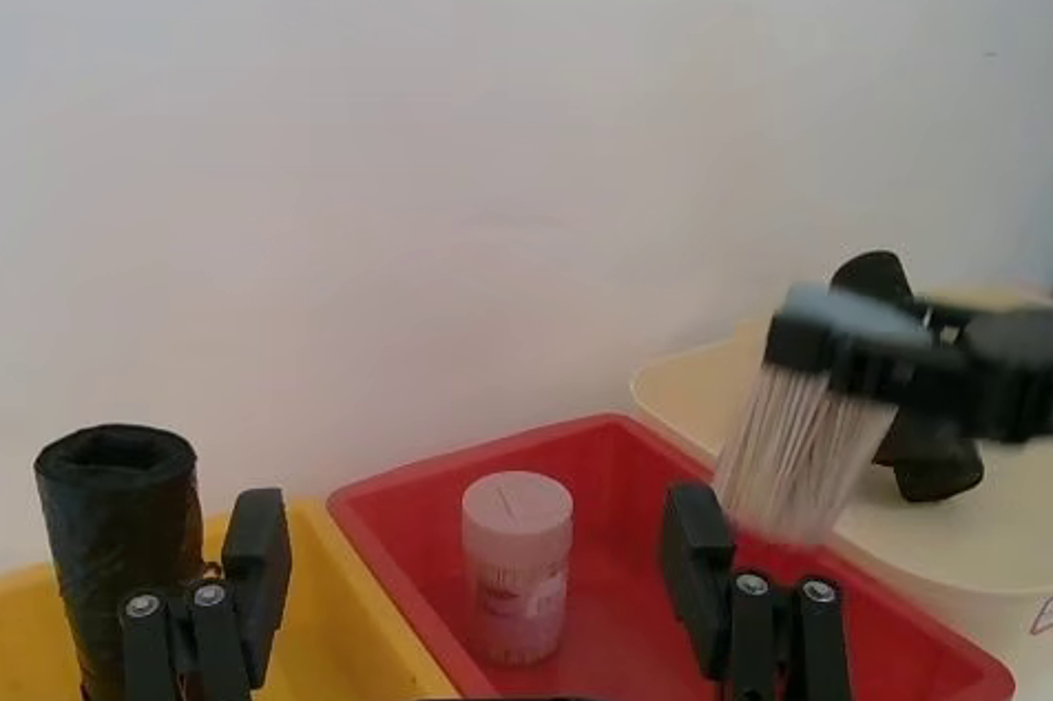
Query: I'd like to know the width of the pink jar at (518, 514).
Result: 46mm
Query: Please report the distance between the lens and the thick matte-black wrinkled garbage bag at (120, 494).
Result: 265mm
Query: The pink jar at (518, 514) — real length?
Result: 94mm
